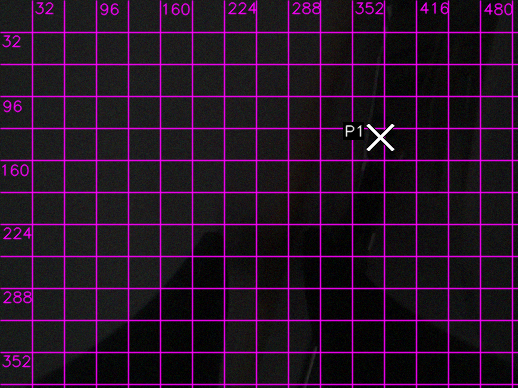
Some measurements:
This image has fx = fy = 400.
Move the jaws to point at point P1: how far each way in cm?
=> 3.4 cm to the right / 4.4 cm up
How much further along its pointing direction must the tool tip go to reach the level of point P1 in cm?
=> About 1.1 cm
